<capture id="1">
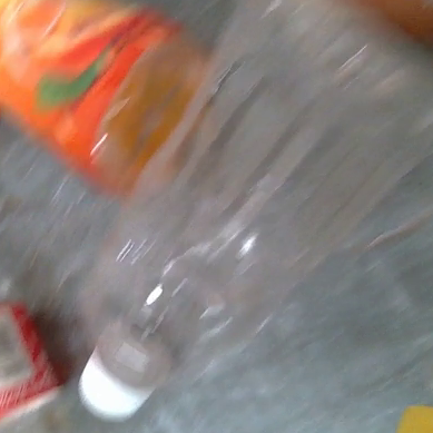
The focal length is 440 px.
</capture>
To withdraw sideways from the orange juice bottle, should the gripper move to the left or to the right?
right

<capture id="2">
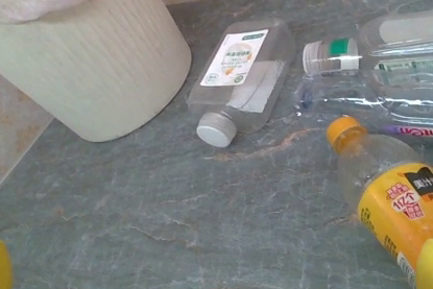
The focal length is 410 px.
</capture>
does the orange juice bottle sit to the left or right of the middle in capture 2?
right

